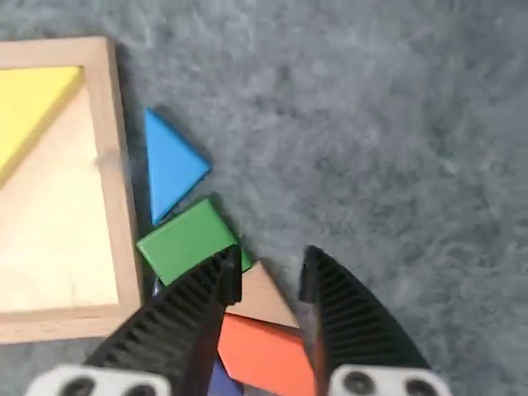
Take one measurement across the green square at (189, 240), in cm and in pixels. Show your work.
True span ≈ 3.5 cm
Endpoints: (150, 265), (222, 220)
Span in pixels = √((222 − 150)² + (265 − 220)²) = 85 px
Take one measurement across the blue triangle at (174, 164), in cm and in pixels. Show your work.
True span ≈ 2.4 cm
Endpoints: (147, 166), (208, 162)
Span in pixels = √((208 − 147)² + (166 − 162)²) = 61 px
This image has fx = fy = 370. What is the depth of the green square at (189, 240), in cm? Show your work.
Distance = focal length × true span ÷ span in pixels = 370 × 3.5 ÷ 85 = 15.2 cm
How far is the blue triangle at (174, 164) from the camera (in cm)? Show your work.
Distance = focal length × true span ÷ span in pixels = 370 × 2.4 ÷ 61 = 14.6 cm
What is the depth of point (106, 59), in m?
0.140
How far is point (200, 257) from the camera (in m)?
0.154
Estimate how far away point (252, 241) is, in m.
0.162
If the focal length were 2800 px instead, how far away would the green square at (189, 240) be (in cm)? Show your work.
Distance = focal length × true span ÷ span in pixels = 2800 × 3.5 ÷ 85 = 115.3 cm
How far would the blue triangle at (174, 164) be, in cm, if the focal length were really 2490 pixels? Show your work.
Distance = focal length × true span ÷ span in pixels = 2490 × 2.4 ÷ 61 = 98.0 cm
